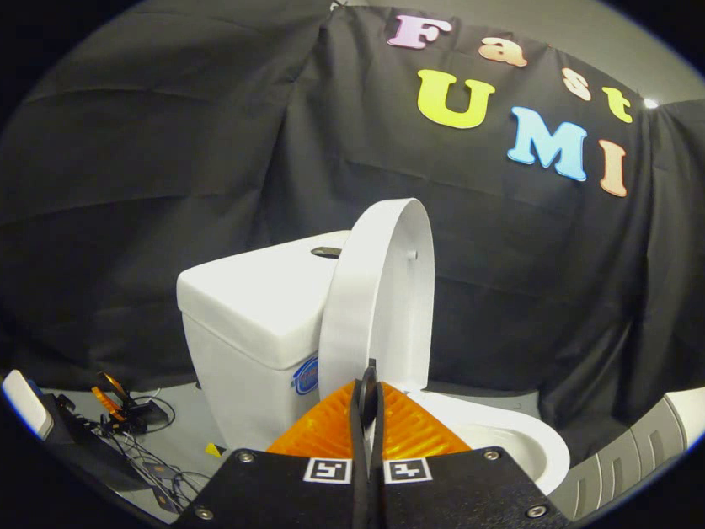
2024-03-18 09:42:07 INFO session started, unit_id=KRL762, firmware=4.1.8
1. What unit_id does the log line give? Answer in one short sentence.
The unit_id is KRL762.
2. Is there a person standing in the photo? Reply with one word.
No
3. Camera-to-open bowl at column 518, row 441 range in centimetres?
About 35.5 cm
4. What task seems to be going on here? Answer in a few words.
Opening or closing a toilet lid
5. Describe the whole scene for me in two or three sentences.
A gripper with orange fingers is in front of a white toilet whose lid is raised. Behind it hangs a black cloth with colourful letters reading "Fast UMI". Some cables and equipment lie on the grey floor to the left.
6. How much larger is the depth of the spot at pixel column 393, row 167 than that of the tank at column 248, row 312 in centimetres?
About 87.1 cm
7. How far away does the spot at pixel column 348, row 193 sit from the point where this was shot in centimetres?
About 107.8 cm
